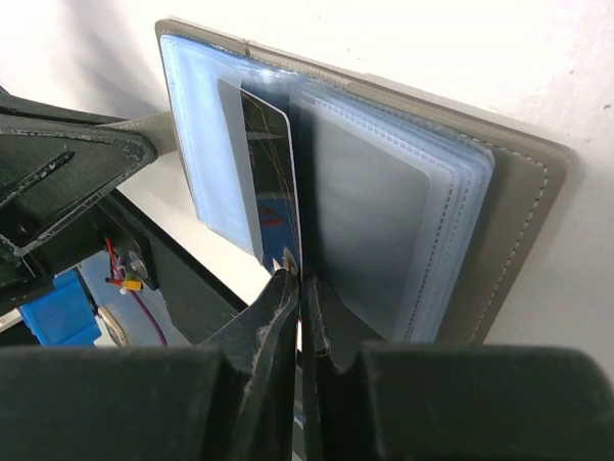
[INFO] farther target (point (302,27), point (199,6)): point (199,6)
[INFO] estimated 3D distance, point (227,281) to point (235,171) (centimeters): 11.5
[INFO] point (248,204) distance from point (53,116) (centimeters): 10.4
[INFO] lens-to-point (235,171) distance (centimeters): 15.5
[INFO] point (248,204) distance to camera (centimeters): 15.9
